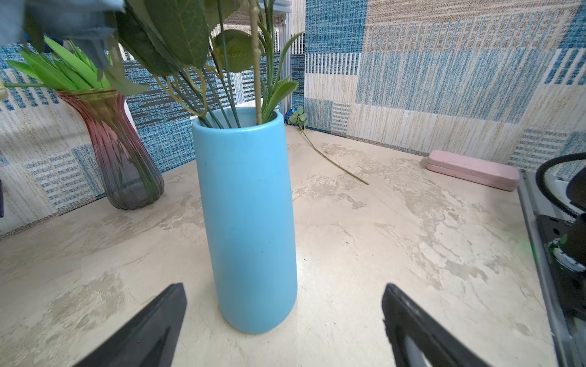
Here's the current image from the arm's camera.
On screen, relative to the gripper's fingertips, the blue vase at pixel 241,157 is higher.
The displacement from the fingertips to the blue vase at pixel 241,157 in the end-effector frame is 0.026 m left, 0.035 m up and 0.072 m forward.
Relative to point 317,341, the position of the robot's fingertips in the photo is higher.
